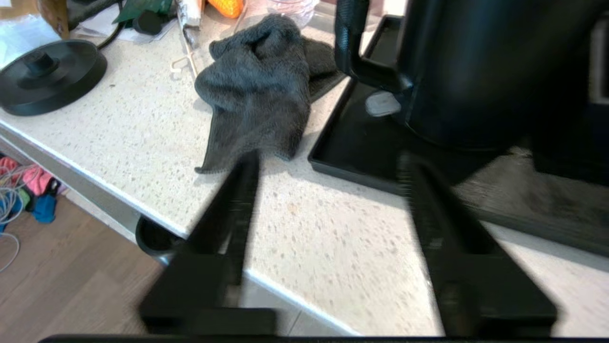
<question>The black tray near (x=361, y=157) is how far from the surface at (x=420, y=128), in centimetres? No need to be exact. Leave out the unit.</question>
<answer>6</answer>
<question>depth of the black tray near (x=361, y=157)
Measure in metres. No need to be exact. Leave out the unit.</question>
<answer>0.27</answer>
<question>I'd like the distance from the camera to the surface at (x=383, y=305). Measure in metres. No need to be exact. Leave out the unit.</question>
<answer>0.21</answer>
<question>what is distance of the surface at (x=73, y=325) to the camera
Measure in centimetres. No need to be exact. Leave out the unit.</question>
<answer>107</answer>
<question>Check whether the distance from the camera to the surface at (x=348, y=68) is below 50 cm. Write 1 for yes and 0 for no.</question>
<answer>1</answer>
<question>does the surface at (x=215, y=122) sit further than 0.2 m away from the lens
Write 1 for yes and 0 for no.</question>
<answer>1</answer>
